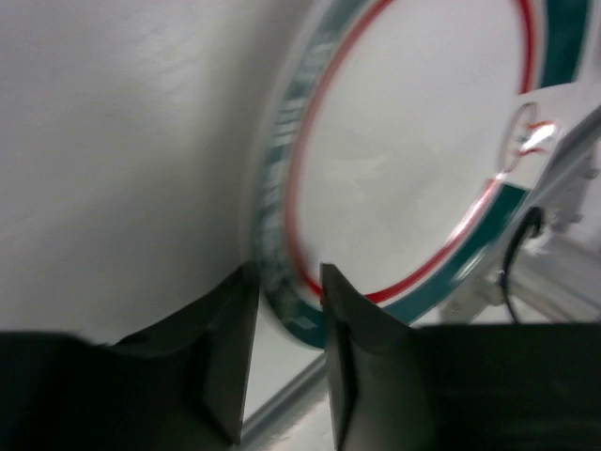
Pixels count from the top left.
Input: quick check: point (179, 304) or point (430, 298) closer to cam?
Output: point (179, 304)
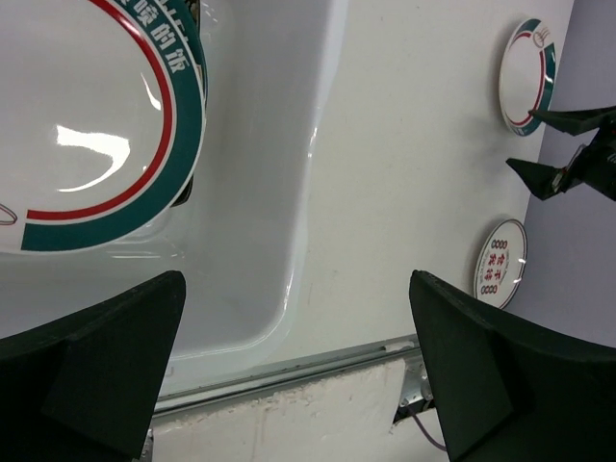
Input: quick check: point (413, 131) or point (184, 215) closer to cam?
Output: point (184, 215)
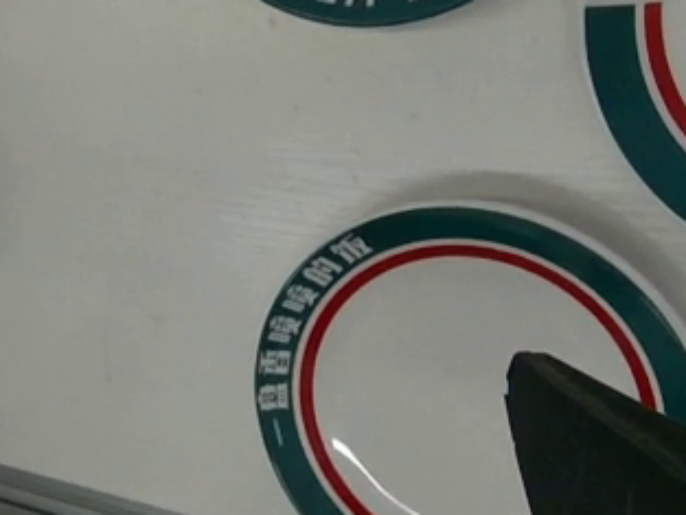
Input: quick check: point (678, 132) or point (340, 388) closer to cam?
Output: point (678, 132)
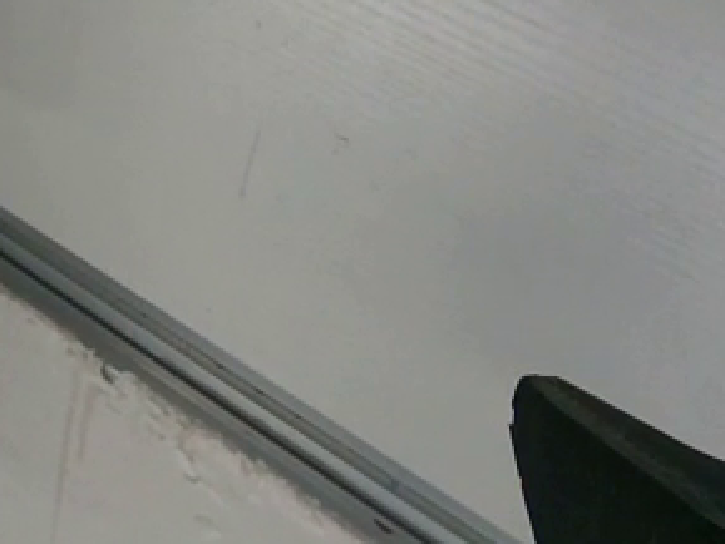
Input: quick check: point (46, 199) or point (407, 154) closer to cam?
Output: point (407, 154)
